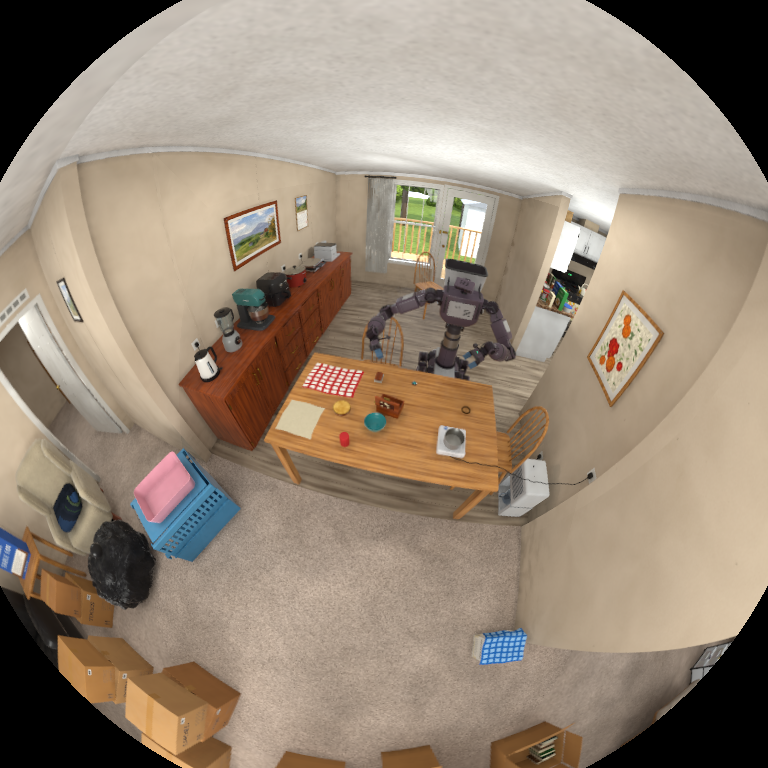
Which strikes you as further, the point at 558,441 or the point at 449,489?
the point at 449,489

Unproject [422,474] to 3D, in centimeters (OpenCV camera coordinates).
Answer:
(22.4, 52.8, 145.2)

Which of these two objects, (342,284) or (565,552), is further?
(342,284)

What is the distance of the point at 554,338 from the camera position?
3158mm

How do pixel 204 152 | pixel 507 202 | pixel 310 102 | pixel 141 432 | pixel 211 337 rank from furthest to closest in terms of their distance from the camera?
pixel 507 202 → pixel 141 432 → pixel 211 337 → pixel 204 152 → pixel 310 102

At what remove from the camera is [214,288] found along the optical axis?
6.179ft

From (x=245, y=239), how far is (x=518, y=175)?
288.2 cm

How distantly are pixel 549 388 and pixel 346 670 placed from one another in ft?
9.544

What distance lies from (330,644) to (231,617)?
79.1 centimetres

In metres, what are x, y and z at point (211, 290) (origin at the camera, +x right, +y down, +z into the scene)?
(-1.519, -0.823, 1.853)

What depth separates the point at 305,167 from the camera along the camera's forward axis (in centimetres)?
254.2

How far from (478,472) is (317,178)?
416.6cm

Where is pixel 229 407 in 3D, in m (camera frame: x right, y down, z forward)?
(-1.188, 0.181, 1.765)

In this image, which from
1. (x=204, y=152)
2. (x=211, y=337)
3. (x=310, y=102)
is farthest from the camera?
(x=211, y=337)

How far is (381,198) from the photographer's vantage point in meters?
3.585

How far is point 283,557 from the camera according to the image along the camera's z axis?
1.625 meters

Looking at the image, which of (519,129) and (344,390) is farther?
(344,390)

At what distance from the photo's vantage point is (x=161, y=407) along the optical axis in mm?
1492

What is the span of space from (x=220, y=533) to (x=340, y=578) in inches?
42.66

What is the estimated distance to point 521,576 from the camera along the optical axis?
1515 millimetres

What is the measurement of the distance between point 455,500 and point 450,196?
429.1 centimetres

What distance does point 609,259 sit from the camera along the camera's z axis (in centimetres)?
124.7

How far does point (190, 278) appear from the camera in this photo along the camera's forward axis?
61.78 inches
